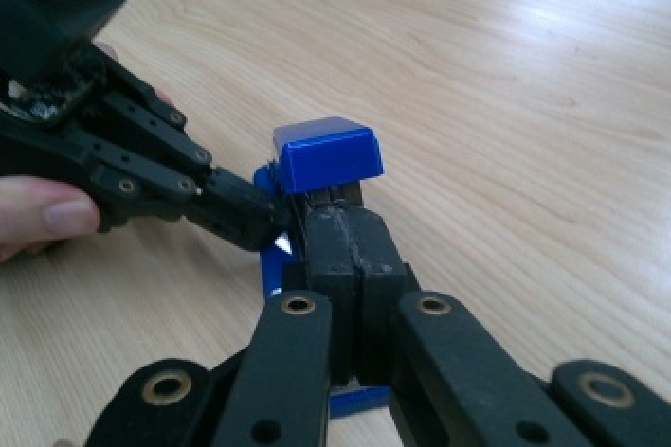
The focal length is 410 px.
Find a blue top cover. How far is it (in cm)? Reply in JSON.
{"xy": [326, 148], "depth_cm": 14.7}
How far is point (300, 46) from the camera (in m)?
0.339
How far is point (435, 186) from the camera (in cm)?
22.5
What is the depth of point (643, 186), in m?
0.214
